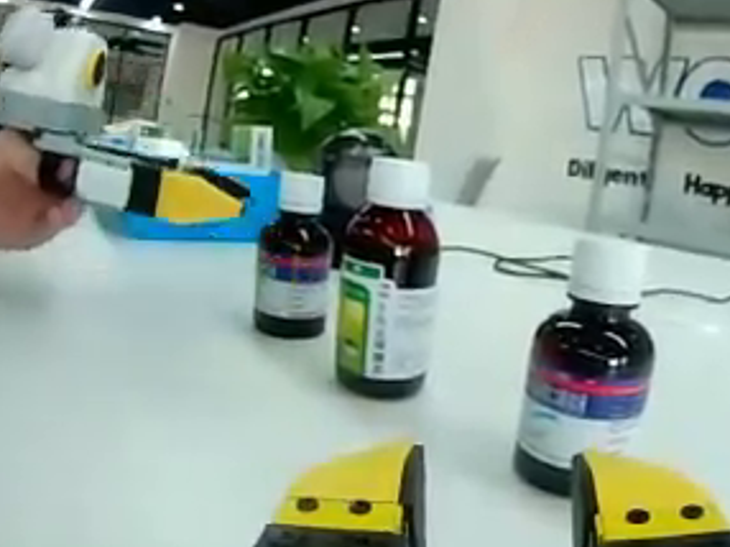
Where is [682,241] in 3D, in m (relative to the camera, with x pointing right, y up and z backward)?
(1.576, 0.129, -2.369)

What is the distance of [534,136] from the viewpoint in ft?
9.940

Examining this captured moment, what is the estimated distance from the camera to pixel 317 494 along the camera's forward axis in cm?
9.9

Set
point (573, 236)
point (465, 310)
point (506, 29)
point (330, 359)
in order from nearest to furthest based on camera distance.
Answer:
1. point (330, 359)
2. point (465, 310)
3. point (573, 236)
4. point (506, 29)

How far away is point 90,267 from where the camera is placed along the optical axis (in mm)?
436

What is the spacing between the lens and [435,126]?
360.1 cm

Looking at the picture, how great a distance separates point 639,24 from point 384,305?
2.840 m

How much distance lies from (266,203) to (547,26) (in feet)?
9.602

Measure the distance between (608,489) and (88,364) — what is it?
0.269m

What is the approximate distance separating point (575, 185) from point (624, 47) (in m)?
0.946

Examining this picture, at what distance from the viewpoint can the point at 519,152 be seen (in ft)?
10.217

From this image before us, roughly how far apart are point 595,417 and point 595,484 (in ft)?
0.310

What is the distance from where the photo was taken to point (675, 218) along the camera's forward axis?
2394mm

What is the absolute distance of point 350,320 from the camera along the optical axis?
0.862 feet

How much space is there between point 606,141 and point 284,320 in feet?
7.291

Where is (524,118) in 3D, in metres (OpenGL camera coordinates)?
(0.950, 0.934, -3.068)

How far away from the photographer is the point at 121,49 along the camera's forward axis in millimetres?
5990

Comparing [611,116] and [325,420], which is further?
[611,116]

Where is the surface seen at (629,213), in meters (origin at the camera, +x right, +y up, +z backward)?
(1.372, 0.298, -2.571)

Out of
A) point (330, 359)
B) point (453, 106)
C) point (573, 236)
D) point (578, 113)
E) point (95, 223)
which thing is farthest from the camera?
point (453, 106)

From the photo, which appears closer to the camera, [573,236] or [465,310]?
[465,310]

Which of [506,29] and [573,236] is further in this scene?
[506,29]

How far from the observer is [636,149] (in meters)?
2.499
